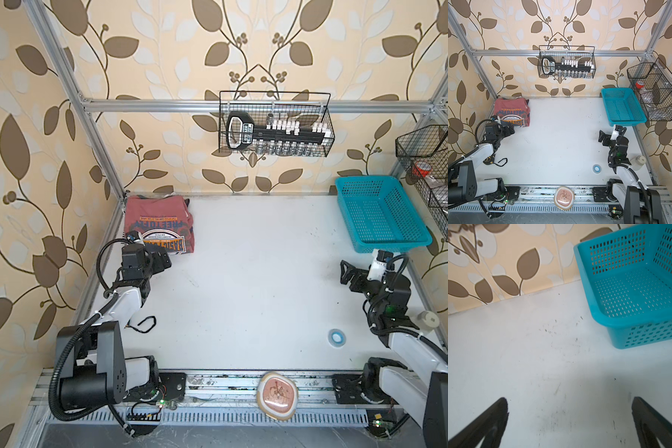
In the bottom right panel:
Is the empty teal basket @ column 638, row 293 on the left or right of the gripper as seen in the photo? Right
The empty teal basket @ column 638, row 293 relative to the end effector axis, up/down, as seen from the wrist camera? Use cm. Up by 3 centimetres
